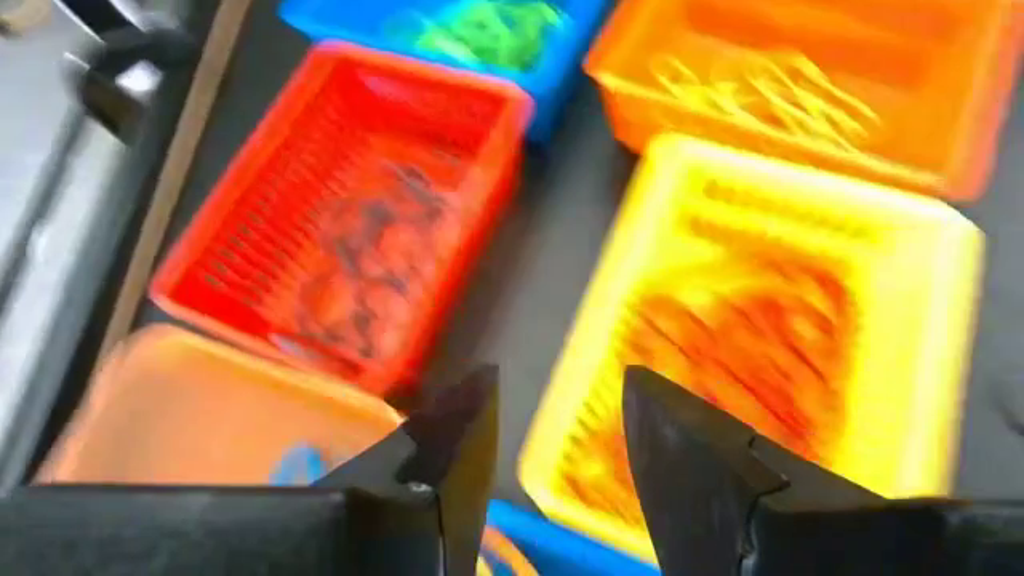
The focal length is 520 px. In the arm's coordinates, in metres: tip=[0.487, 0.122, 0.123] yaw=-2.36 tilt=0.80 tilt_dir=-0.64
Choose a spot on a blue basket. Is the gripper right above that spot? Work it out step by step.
Blue basket: pixel (564, 552)
Spot straight below the gripper: (585, 452)
Gap right in the image ≈ -0.008 m
Gap up in the image ≈ -0.035 m
Image right, in the arm's axes = (cos(yaw), sin(yaw)) = (cos(-2.36), sin(-2.36)) = (-0.710, -0.704)
Image up, in the arm's axes = (-sin(yaw), cos(yaw)) = (0.704, -0.710)
Move = gap right * image right + gap up * image up = -0.008 * (-0.710, -0.704) + (-0.035) * (0.704, -0.710) = (-0.019, 0.030) m
Goal = tip + move = (0.487, 0.122) + (-0.019, 0.030) = (0.468, 0.152) m
Length of the move = sqrt((-0.019)^2 + 0.030^2) = 0.036 m
Lined up (within 0.02 m)? 0.036 >= 0.02, so no
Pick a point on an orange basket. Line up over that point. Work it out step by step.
Orange basket: pixel (852, 87)
Spot straight below the gripper: (585, 452)
Gap right in the image ≈ 0.151 m
Gap up in the image ≈ 0.185 m
Image right, in the arm's axes = (cos(yaw), sin(yaw)) = (cos(-2.36), sin(-2.36)) = (-0.710, -0.704)
Image up, in the arm's axes = (-sin(yaw), cos(yaw)) = (0.704, -0.710)
Move = gap right * image right + gap up * image up = 0.151 * (-0.710, -0.704) + 0.185 * (0.704, -0.710) = (0.023, -0.238) m
Goal = tip + move = (0.487, 0.122) + (0.023, -0.238) = (0.510, -0.116) m
Length of the move = sqrt(0.023^2 + (-0.238)^2) = 0.239 m
Already lined up (within 0.02 m)? 0.239 >= 0.02, so no
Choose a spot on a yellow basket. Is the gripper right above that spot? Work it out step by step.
Yellow basket: pixel (770, 253)
Spot straight below the gripper: (585, 452)
Gap right in the image ≈ 0.089 m
Gap up in the image ≈ 0.087 m
Image right, in the arm's axes = (cos(yaw), sin(yaw)) = (cos(-2.36), sin(-2.36)) = (-0.710, -0.704)
Image up, in the arm's axes = (-sin(yaw), cos(yaw)) = (0.704, -0.710)
Move = gap right * image right + gap up * image up = 0.089 * (-0.710, -0.704) + 0.087 * (0.704, -0.710) = (-0.002, -0.124) m
Goal = tip + move = (0.487, 0.122) + (-0.002, -0.124) = (0.485, -0.002) m
Length of the move = sqrt((-0.002)^2 + (-0.124)^2) = 0.124 m
Lined up (within 0.02 m)? 0.124 >= 0.02, so no
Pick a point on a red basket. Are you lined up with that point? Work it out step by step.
Red basket: pixel (314, 269)
Spot straight below the gripper: (585, 452)
Gap right in the image ≈ -0.138 m
Gap up in the image ≈ 0.098 m
Image right, in the arm's axes = (cos(yaw), sin(yaw)) = (cos(-2.36), sin(-2.36)) = (-0.710, -0.704)
Image up, in the arm's axes = (-sin(yaw), cos(yaw)) = (0.704, -0.710)
Move = gap right * image right + gap up * image up = -0.138 * (-0.710, -0.704) + 0.098 * (0.704, -0.710) = (0.167, 0.028) m
Goal = tip + move = (0.487, 0.122) + (0.167, 0.028) = (0.654, 0.150) m
Length of the move = sqrt(0.167^2 + 0.028^2) = 0.169 m
Lined up (within 0.02 m)? 0.169 >= 0.02, so no
